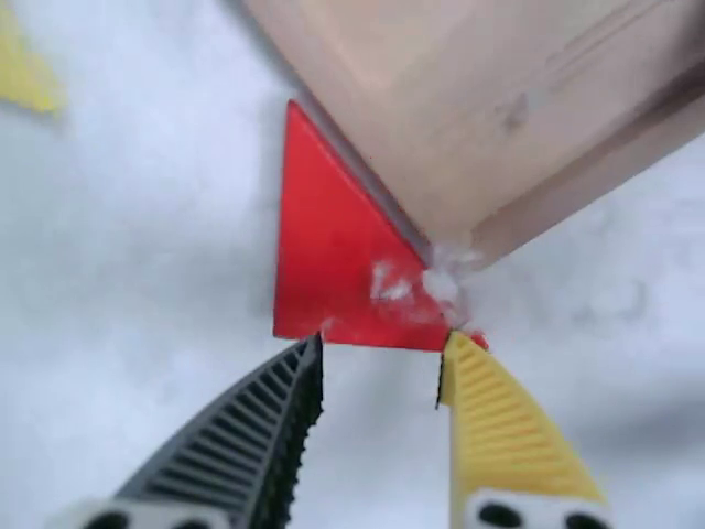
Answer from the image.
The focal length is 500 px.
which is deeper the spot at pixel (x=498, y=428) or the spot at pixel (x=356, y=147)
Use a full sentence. Between the spot at pixel (x=498, y=428) and the spot at pixel (x=356, y=147), the object deeper in the scene is the spot at pixel (x=356, y=147).
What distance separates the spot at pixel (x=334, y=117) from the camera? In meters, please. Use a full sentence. The camera is separated from the spot at pixel (x=334, y=117) by 0.132 metres.
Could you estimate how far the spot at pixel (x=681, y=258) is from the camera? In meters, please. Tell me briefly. The depth of the spot at pixel (x=681, y=258) is 0.152 metres.
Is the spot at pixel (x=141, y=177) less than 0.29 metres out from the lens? Yes
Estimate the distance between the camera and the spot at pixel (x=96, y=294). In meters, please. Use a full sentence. From the viewpoint of this photo, the spot at pixel (x=96, y=294) is 0.158 metres away.
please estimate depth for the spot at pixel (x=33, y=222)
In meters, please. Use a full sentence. The photo places the spot at pixel (x=33, y=222) at a depth of 0.146 metres.
